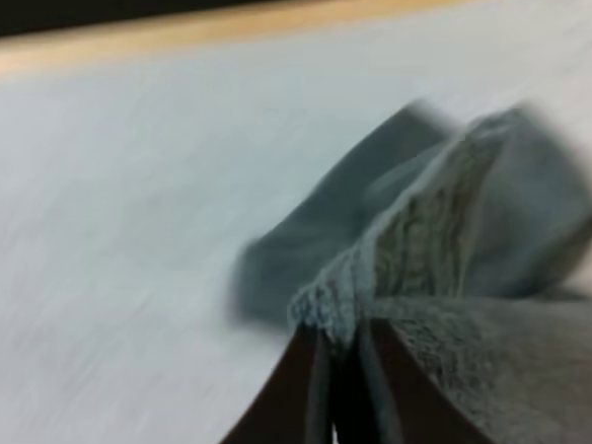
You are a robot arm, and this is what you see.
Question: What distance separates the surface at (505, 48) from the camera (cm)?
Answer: Approximately 44.3 centimetres.

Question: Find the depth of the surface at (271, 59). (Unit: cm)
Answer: Approximately 49.0 centimetres.

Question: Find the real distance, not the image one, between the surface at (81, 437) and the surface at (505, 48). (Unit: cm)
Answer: Approximately 39.2 centimetres.

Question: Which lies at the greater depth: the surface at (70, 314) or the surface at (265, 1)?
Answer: The surface at (265, 1).

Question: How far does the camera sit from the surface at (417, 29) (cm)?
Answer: Approximately 46.8 centimetres.

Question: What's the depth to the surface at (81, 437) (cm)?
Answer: Approximately 40.4 centimetres.

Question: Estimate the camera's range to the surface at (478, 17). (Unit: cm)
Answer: Approximately 45.9 centimetres.

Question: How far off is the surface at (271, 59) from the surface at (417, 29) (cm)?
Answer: Approximately 11.4 centimetres.

